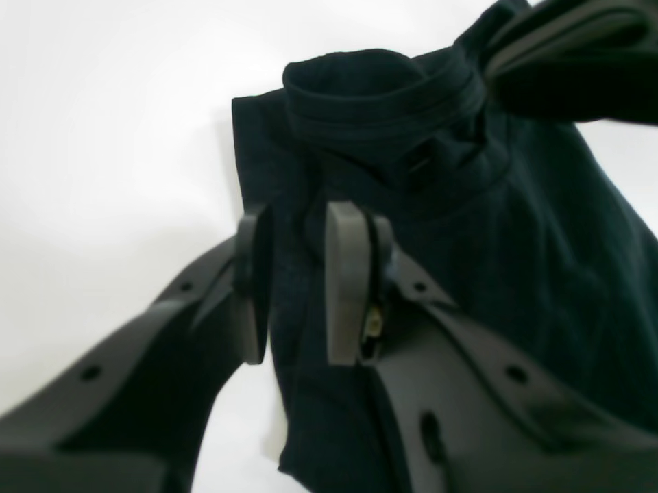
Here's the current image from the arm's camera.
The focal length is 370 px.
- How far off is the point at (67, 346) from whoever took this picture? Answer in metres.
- 0.194 metres
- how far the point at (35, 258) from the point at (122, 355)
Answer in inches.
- 7.8 inches
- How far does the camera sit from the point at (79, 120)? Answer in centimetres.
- 22.8 centimetres
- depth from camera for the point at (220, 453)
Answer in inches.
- 7.3 inches
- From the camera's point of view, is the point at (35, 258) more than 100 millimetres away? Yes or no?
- yes
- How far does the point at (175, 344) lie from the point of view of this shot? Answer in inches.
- 2.7 inches
